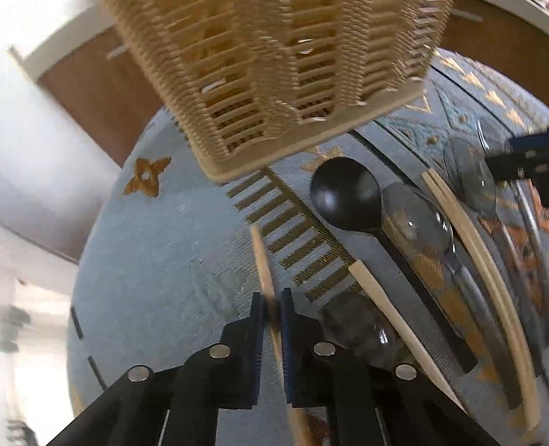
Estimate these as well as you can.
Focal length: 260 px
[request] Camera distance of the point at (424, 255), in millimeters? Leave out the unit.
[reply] 122
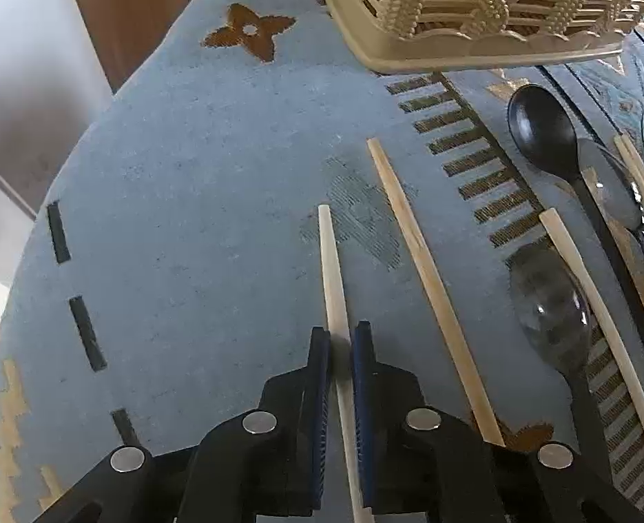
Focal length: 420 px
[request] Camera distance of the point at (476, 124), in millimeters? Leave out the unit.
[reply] 163
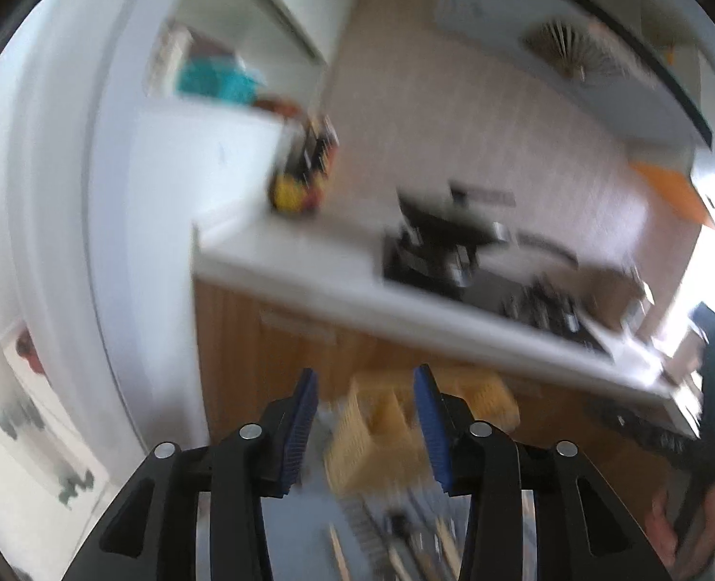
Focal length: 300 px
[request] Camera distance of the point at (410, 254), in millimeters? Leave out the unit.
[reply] 744
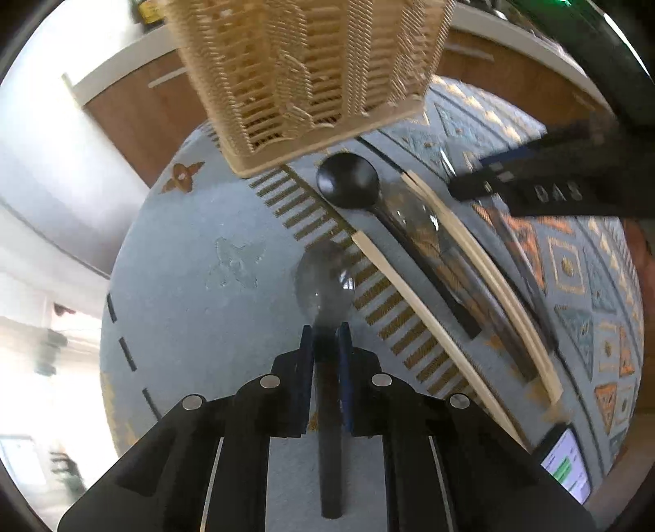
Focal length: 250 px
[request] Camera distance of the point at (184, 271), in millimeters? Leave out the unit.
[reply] 144
